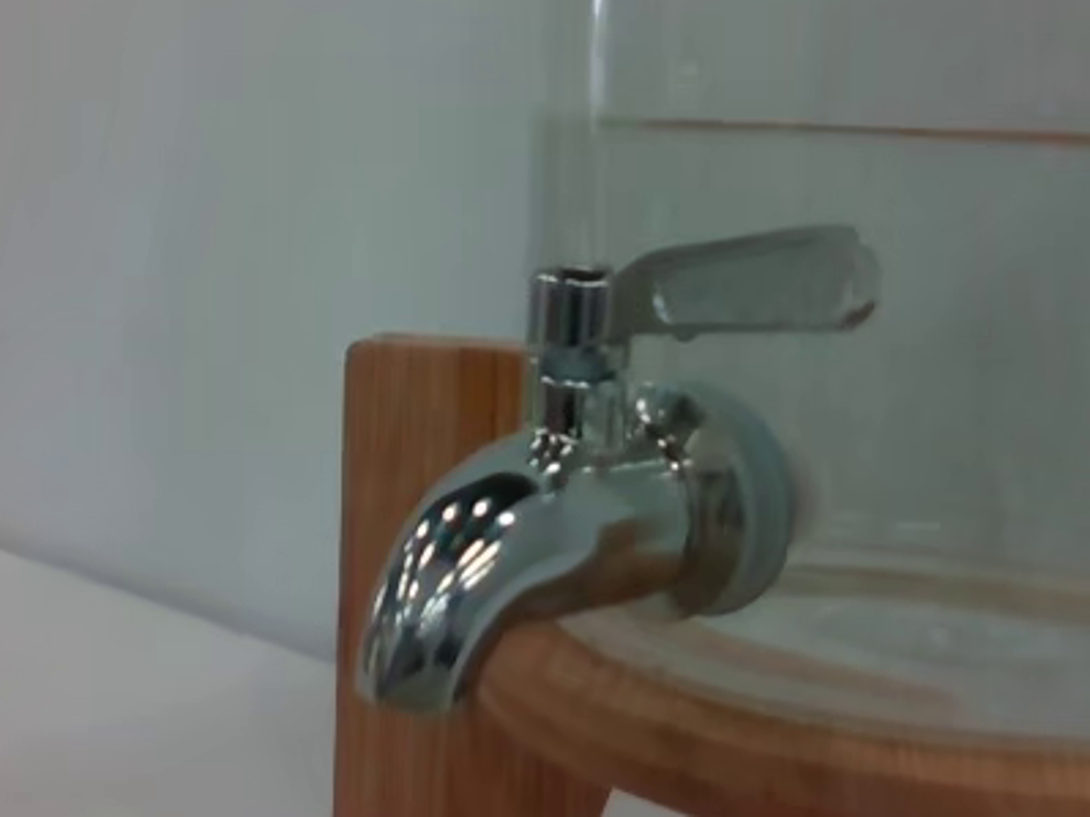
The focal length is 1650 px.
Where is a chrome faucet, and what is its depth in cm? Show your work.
Location: (632, 490)
Edge pixels: (528, 423), (785, 551)
Span in the image = sqrt((785 - 528)^2 + (551 - 423)^2) = 287 px
True span: about 3.9 cm
Depth = focal length * true span / span in the image = 1650 * 3.9 / 287 = 22.4 cm
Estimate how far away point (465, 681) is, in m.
0.197
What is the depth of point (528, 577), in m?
0.202
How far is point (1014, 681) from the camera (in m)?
0.222
